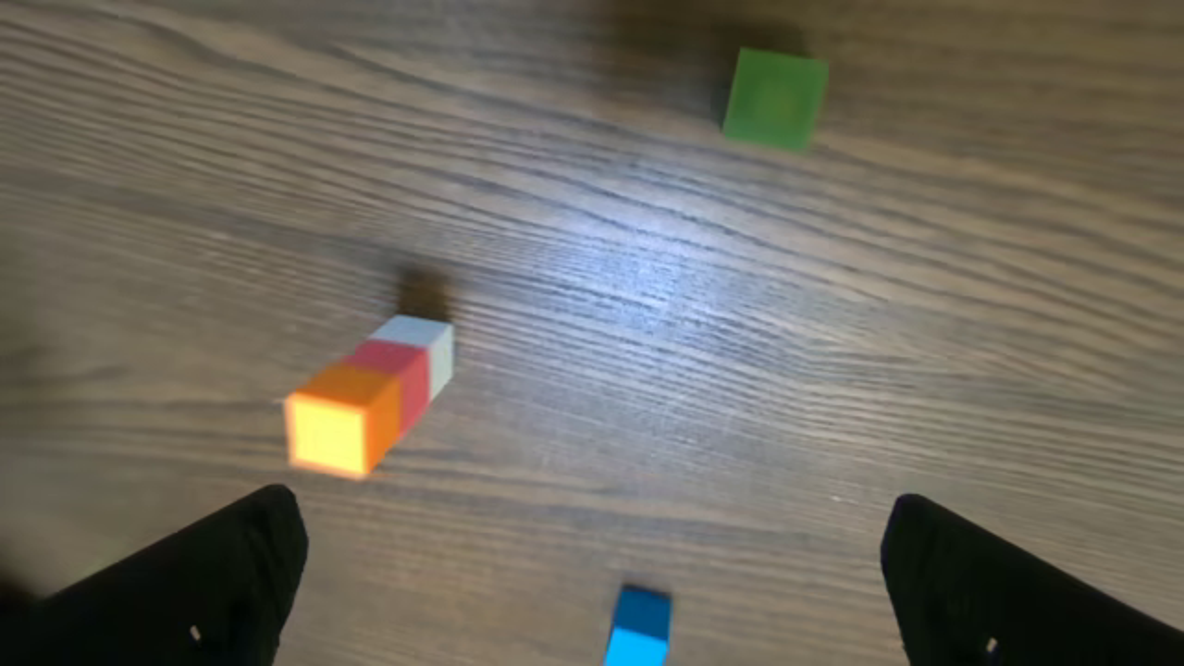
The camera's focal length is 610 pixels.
Input: the small green cube how wide
Output: Approximately 1.1 inches.
